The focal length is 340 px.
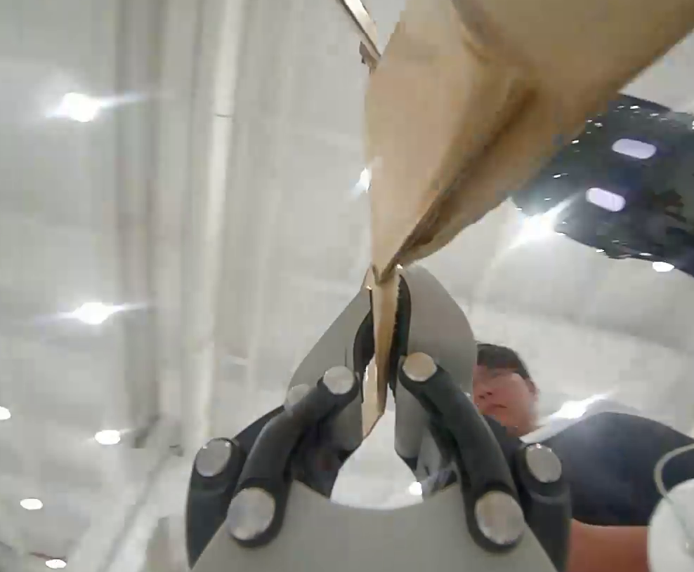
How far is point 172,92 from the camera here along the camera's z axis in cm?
328.4

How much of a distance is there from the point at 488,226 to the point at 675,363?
8.988 feet

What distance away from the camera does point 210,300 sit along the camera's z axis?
3.965 m

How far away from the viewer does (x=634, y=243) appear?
1.039 ft

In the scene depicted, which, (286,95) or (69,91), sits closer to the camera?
(69,91)

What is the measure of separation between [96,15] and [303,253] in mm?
2910

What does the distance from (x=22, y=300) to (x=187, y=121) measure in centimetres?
253.9

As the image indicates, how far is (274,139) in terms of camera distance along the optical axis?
12.410 feet

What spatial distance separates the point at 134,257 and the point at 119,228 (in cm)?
33.4

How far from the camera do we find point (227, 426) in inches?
185.22

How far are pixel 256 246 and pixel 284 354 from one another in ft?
4.834

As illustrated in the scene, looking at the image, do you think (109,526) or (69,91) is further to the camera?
(109,526)

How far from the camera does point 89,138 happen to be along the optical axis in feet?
10.325

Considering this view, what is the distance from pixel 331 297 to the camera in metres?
4.450

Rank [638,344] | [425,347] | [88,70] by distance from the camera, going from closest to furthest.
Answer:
[425,347]
[88,70]
[638,344]

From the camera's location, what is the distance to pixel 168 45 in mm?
3127

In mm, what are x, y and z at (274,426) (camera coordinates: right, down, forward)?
(-16, 32, 77)

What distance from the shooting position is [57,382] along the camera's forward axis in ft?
12.569

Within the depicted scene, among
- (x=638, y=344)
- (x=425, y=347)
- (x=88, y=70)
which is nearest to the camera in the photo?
(x=425, y=347)

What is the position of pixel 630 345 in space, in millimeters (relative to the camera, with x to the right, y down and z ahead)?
(3255, 679, 3592)

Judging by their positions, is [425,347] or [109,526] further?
[109,526]

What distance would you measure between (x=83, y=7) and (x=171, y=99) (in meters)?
0.943

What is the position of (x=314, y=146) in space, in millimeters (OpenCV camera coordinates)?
(-334, -1586, 3818)
